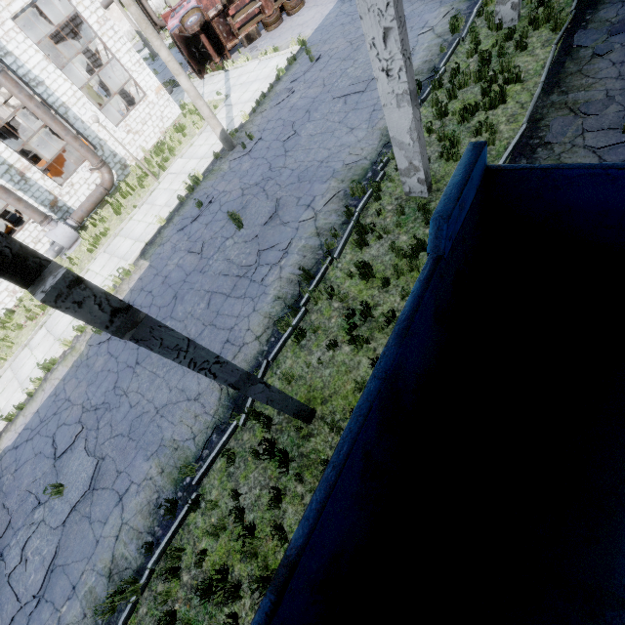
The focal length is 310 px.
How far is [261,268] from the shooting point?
902 cm

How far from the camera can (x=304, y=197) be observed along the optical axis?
9.84 metres

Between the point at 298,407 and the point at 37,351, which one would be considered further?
the point at 37,351

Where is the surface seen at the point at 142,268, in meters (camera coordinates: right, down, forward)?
(-6.63, -1.73, 12.16)

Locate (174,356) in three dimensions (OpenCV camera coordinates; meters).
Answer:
(-1.51, 0.49, 3.42)

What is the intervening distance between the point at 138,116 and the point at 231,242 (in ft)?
46.6

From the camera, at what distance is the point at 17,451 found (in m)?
9.85

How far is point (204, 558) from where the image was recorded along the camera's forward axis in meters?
5.60

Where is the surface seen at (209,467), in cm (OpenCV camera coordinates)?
(-216, 325, 657)

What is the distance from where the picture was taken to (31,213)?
586 inches

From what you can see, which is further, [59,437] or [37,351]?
[37,351]

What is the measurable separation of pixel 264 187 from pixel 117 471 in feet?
31.5

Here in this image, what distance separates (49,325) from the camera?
520 inches

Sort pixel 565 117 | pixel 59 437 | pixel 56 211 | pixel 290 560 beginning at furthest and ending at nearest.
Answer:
1. pixel 56 211
2. pixel 59 437
3. pixel 565 117
4. pixel 290 560

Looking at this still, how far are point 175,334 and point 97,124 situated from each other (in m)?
19.8

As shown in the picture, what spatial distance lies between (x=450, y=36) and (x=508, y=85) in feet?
13.7

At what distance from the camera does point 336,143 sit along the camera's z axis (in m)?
10.6

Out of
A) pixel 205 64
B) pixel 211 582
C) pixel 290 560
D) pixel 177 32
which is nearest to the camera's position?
pixel 290 560

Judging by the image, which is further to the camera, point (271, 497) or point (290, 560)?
point (271, 497)

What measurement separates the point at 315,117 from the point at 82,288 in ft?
40.0

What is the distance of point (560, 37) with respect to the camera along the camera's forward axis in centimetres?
820

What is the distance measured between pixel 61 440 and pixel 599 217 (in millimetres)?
12845

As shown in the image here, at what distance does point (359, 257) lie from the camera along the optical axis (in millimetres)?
7660
